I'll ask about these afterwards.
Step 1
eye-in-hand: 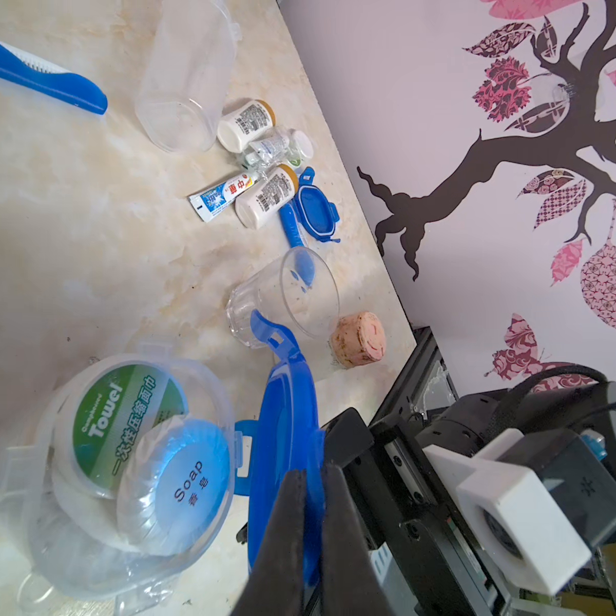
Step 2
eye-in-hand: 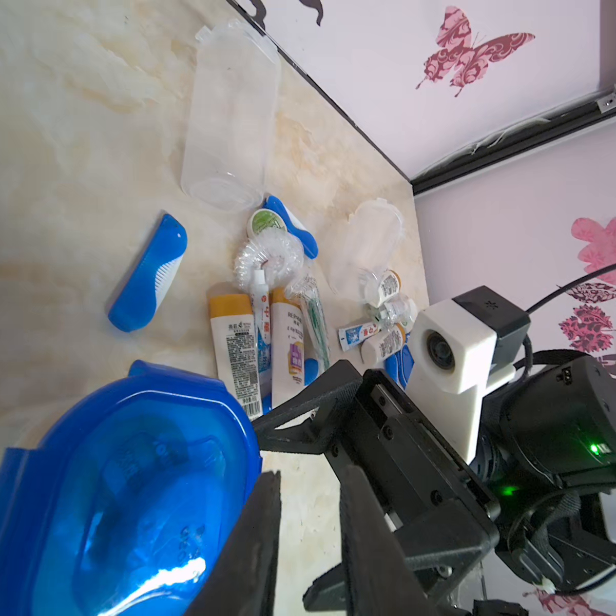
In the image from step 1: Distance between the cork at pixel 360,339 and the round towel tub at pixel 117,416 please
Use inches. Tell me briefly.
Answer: Approximately 9.1 inches.
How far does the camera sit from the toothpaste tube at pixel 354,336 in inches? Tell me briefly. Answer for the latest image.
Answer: The toothpaste tube at pixel 354,336 sits about 19.1 inches away.
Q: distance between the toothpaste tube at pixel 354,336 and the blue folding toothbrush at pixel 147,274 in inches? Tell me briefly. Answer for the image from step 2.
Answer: roughly 11.8 inches
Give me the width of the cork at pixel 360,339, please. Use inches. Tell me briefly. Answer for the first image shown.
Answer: That'd be about 2.3 inches.
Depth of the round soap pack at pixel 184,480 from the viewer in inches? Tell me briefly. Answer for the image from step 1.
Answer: 5.0 inches, roughly.
